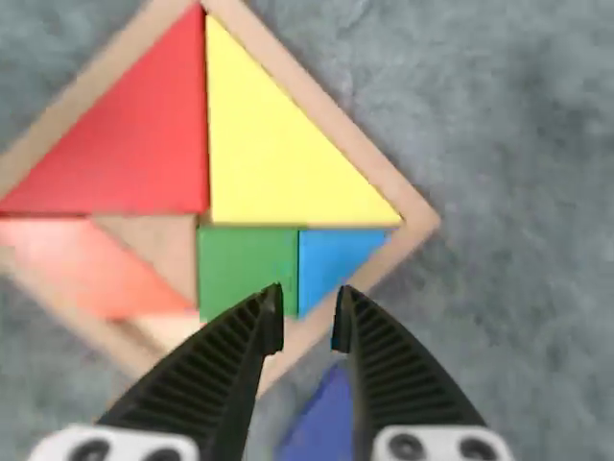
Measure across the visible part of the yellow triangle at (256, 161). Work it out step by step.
Real size ≈ 4.3 cm
Edges: (212, 203), (305, 116)
Apparent size = √((305 - 212)² + (203 - 116)²) = 127 px
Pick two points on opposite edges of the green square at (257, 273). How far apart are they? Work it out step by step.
Real size ≈ 3.4 cm
Edges: (199, 273), (296, 273)
Apparent size = 296 - 199 = 97 px
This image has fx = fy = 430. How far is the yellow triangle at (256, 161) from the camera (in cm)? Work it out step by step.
Distance = focal length × real size / apparent size = 430 × 4.3 / 127 = 14.6 cm
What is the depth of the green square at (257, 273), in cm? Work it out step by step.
Distance = focal length × real size / apparent size = 430 × 3.4 / 97 = 15.1 cm
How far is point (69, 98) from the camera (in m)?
0.137
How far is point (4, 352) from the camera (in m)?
0.159
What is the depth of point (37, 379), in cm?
16.2
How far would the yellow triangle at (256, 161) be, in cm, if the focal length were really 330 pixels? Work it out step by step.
Distance = focal length × real size / apparent size = 330 × 4.3 / 127 = 11.2 cm
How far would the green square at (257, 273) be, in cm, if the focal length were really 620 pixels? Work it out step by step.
Distance = focal length × real size / apparent size = 620 × 3.4 / 97 = 21.7 cm
